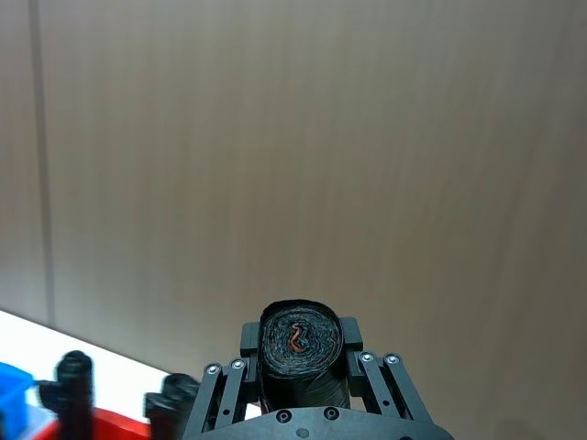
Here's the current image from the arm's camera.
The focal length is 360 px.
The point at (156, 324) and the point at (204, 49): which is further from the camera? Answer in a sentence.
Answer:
That's the point at (156, 324).
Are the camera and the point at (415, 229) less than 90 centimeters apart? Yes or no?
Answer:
Yes
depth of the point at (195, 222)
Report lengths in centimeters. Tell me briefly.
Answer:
About 52.5 centimeters.
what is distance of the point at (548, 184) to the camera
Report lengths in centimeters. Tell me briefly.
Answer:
Depth: 37.6 centimeters.
